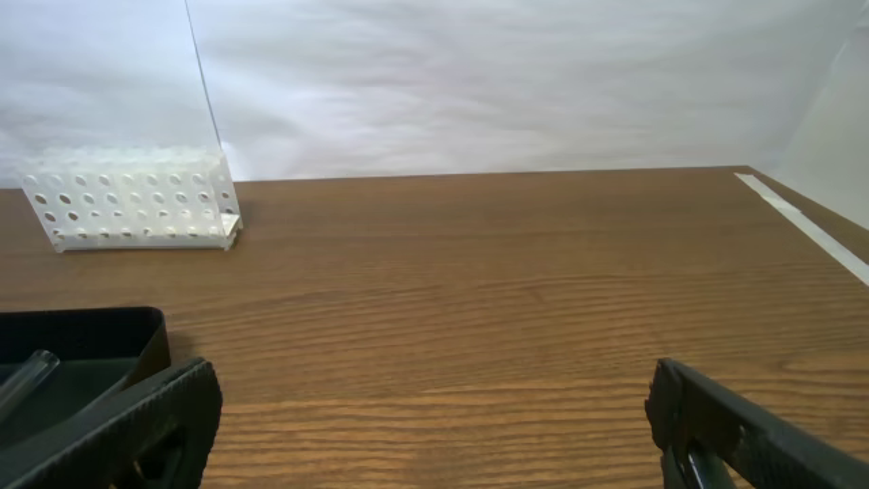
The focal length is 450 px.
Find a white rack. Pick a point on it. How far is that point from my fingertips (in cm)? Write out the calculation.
Where the fingertips would meet: at (436, 381), depth: about 9.8 cm
White rack: at (133, 197), depth: about 42.4 cm
Forward = object depth - fingertip depth = 42.4 - 9.8 = 32.6 cm
Right of the fingertips: about -29.1 cm
Down from the fingertips: about -7.9 cm
Straight-line distance = sqrt(forward^2 + right^2 + down^2) = sqrt(32.6^2 + (-29.1)^2 + (-7.9)^2) = 44.4 cm
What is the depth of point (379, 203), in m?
0.558
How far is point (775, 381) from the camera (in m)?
0.322
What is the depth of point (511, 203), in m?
0.563
